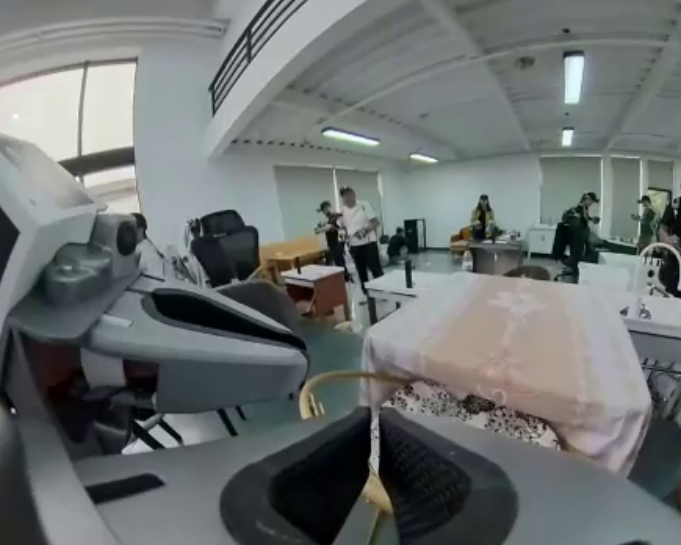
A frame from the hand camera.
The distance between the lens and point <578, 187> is 3.5 meters.
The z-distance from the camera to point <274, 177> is 4.3 meters.
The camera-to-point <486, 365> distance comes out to 0.4 meters.
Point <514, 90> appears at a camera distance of 2.2 meters.
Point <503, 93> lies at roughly 2.2 meters from the camera.
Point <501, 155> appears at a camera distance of 4.5 meters.
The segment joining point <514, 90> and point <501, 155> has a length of 2.7 meters.
